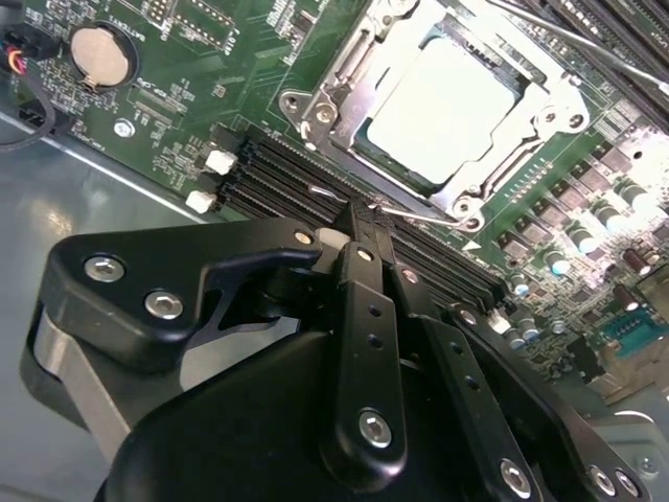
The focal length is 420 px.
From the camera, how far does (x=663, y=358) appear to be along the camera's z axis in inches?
7.80

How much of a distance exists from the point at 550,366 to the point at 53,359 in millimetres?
245

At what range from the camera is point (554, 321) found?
0.217 meters

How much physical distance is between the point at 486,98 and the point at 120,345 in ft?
0.457

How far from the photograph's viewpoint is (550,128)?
155mm

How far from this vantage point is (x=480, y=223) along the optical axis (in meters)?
0.184

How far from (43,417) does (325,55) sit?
26.9 centimetres

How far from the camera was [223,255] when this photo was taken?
0.292ft

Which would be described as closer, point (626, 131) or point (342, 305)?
point (342, 305)

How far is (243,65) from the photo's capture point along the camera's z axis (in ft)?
0.499

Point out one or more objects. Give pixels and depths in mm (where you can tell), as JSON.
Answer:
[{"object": "thin wire lever", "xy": [418, 217]}, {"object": "cpu", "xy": [439, 110], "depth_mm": 150}, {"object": "cover", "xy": [538, 130], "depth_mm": 155}]

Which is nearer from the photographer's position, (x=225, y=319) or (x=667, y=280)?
(x=225, y=319)

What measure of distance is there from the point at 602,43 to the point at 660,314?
121 mm

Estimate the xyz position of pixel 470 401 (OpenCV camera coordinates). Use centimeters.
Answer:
(2.6, 2.9, 7.8)

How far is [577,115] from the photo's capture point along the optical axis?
0.157 m

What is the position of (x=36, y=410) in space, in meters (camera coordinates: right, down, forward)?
(-0.185, 0.101, 0.256)

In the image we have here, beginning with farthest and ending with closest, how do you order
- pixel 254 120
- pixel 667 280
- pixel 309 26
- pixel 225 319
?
1. pixel 667 280
2. pixel 254 120
3. pixel 309 26
4. pixel 225 319

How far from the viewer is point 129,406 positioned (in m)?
0.063
